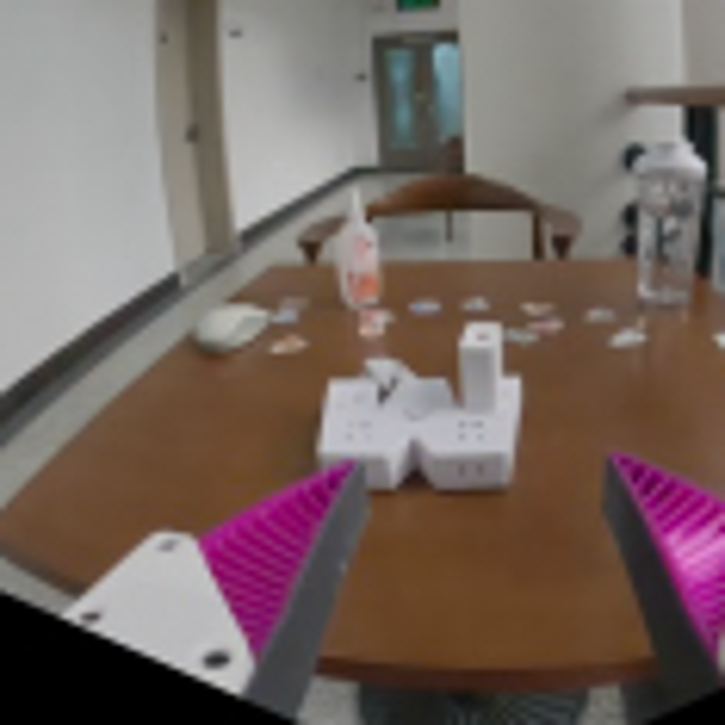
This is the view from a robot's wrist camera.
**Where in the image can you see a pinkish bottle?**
x=362, y=269

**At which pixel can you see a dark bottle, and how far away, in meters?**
No dark bottle in this image.

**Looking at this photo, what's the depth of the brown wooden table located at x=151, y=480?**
Roughly 0.41 m.

